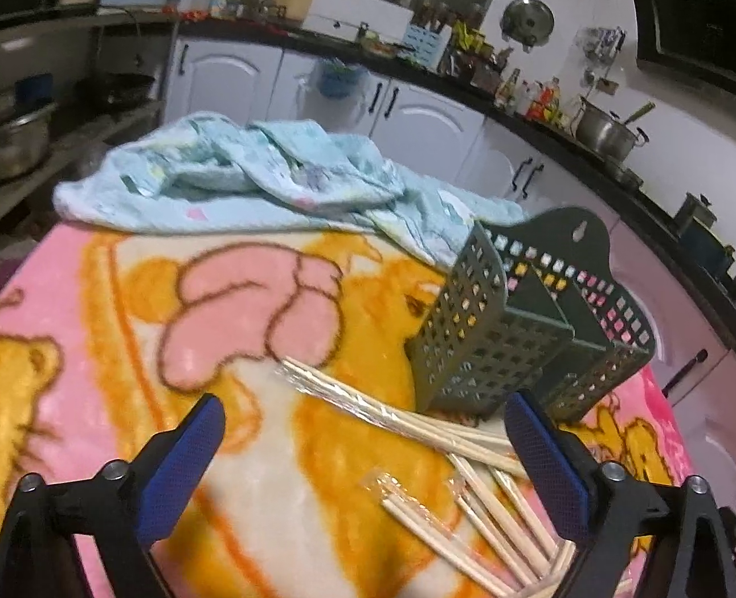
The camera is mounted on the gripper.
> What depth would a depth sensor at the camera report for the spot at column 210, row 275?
Around 26.8 centimeters
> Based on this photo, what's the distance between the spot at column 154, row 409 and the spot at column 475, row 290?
Around 20.6 centimeters
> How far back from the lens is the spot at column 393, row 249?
Around 39.0 centimeters
